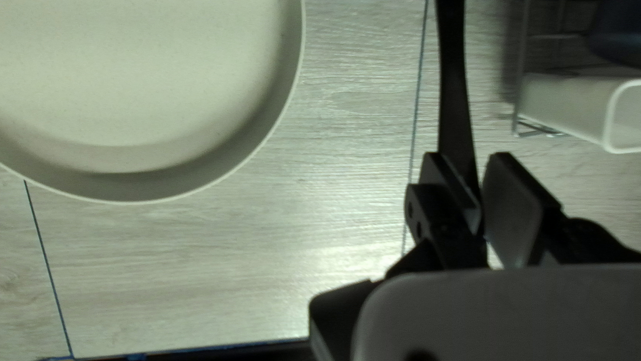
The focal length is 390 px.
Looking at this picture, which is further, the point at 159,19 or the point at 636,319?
the point at 159,19

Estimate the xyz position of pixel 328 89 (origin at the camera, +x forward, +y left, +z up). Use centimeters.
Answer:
(30.7, -0.6, 7.1)

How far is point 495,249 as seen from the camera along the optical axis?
151 mm

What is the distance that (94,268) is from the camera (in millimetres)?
327

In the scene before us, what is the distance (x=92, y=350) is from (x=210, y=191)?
0.192m

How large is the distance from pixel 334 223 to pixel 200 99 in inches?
6.00

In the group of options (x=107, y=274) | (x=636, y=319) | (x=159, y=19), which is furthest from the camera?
(x=107, y=274)

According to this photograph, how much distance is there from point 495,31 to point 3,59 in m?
0.357

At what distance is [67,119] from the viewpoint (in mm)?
281

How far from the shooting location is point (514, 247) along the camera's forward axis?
137mm

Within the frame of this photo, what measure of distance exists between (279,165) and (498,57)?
196 mm

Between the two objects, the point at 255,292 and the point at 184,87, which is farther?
the point at 255,292

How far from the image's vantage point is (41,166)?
0.920ft

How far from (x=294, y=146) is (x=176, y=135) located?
9.1cm

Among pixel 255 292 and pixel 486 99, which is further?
pixel 255 292

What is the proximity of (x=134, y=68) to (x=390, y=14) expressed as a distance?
19.0 centimetres

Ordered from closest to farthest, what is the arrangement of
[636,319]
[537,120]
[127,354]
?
1. [636,319]
2. [537,120]
3. [127,354]

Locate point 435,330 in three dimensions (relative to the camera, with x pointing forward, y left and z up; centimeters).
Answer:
(7.4, -2.1, -2.8)

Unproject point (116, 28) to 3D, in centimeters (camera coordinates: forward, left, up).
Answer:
(26.7, 14.0, 10.4)

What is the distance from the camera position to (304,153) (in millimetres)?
322

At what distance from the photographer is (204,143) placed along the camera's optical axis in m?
0.303

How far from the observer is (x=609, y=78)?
0.241 metres

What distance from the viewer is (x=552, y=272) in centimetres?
8.5
